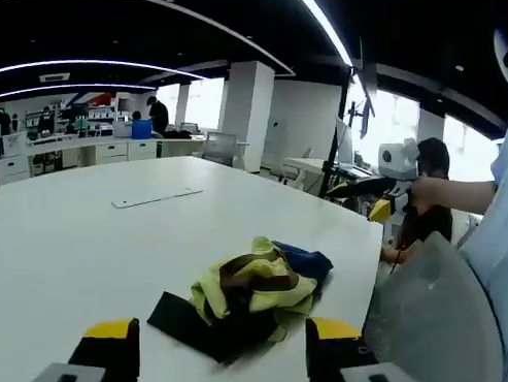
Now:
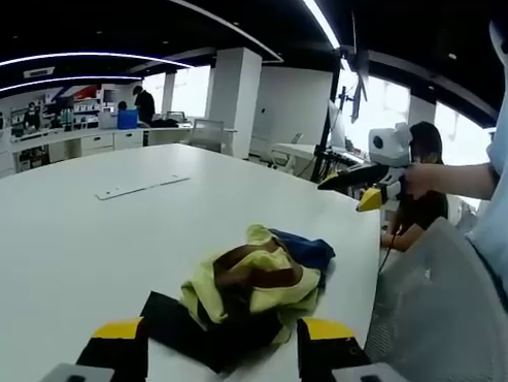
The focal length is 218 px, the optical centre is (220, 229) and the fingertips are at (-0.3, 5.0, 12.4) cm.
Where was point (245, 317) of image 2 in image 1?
[245, 315]
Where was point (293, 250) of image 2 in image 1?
[291, 260]
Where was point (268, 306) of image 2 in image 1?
[265, 307]
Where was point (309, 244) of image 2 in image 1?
[307, 255]
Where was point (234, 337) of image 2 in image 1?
[235, 332]
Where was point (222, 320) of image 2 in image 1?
[225, 316]
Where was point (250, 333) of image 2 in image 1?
[249, 330]
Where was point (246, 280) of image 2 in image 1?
[248, 284]
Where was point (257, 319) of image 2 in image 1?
[255, 318]
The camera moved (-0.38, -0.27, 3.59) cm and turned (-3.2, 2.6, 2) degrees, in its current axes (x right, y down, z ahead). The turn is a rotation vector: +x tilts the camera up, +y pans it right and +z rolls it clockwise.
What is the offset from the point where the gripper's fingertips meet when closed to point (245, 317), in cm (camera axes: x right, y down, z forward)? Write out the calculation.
Same point in image 1: (245, 315)
Lens distortion: small
Corrected for the turn = (245, 315) rotated by (3.2, -2.6, -2) degrees = (237, 300)
Disparity in y = 300 - 317 = -17 px
Pixels from centre = 300 - 229 = 71 px
Depth = (focal length · move down - pixels from centre · move ahead) / disparity = (218 · (-0.27) - 71 · 3.59) / (-17) = (-58.86 - 254.89) / (-17) = -313.75 / (-17) = 18.5 cm
Right of the camera ≈ 2.3 cm
Down from the camera ≈ 7.9 cm
Offset = (right, down, depth) - fingertips = (2.3, 7.9, 18.5) - (-0.3, 5.0, 12.4) = (2.6, 2.9, 6.1) cm
Would closing now pinch that exact spot? no
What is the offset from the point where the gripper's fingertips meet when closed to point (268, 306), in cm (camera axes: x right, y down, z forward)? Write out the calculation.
Same point in image 1: (265, 307)
Lens distortion: small
Corrected for the turn = (265, 307) rotated by (3.2, -2.6, -2) degrees = (256, 292)
Disparity in y = 292 - 306 = -14 px
Pixels from centre = 292 - 229 = 63 px
Depth = (focal length · move down - pixels from centre · move ahead) / disparity = (218 · (-0.27) - 63 · 3.59) / (-14) = (-58.86 - 226.17) / (-14) = -285.03 / (-14) = 20.4 cm
Right of the camera ≈ 4.8 cm
Down from the camera ≈ 7.6 cm
Offset = (right, down, depth) - fingertips = (4.8, 7.6, 20.4) - (-0.3, 5.0, 12.4) = (5.1, 2.6, 8.0) cm
Would closing now pinch that exact spot? no
